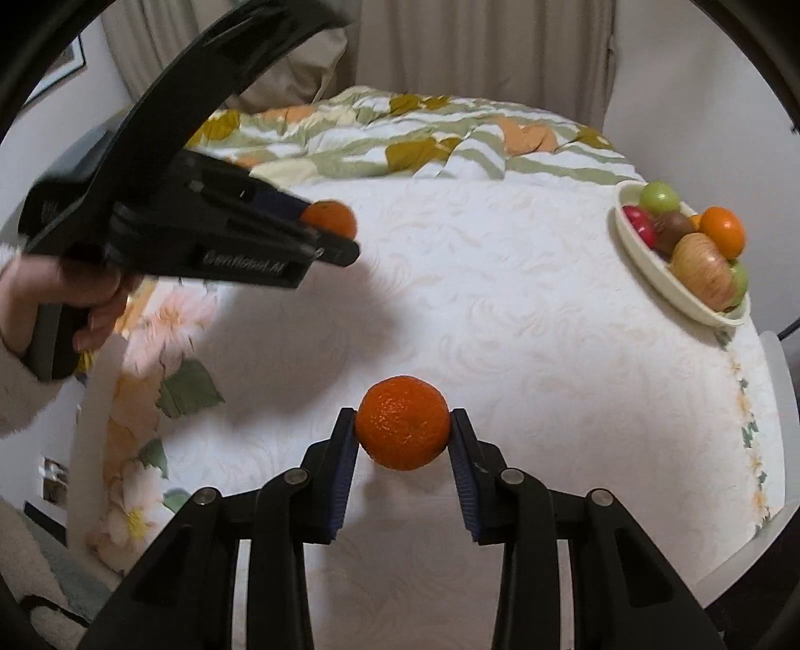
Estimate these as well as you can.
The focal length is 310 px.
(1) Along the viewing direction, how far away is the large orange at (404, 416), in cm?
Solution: Roughly 10.1 centimeters from the viewpoint.
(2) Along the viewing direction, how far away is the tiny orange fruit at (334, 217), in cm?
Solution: Roughly 16.8 centimeters from the viewpoint.
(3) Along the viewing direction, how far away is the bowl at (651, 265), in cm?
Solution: Roughly 18.2 centimeters from the viewpoint.
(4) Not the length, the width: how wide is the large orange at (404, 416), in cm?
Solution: About 3.3 centimeters, judging by the image.
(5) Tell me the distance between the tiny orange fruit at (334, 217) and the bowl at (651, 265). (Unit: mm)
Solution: Roughly 243 millimeters.
